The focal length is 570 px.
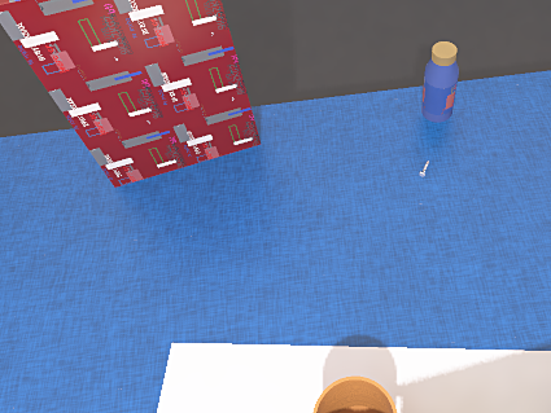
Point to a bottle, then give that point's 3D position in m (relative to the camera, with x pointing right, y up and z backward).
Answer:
(440,83), at (0.204, 0.154, -0.676)

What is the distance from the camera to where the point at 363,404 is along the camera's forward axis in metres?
0.560

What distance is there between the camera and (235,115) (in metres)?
0.705

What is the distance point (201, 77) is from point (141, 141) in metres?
0.119

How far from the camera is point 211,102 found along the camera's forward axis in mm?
677

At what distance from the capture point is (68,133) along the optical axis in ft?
2.699

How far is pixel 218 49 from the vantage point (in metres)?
0.614

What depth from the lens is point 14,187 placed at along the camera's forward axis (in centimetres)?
78.6

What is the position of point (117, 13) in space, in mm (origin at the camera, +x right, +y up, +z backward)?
(-149, 185, -551)

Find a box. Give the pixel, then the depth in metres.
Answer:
(132, 51), 0.590 metres

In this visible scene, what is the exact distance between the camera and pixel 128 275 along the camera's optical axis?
0.691 meters

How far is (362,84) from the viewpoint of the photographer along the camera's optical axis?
1659 mm

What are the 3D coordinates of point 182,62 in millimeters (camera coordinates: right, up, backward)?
(-99, 156, -617)
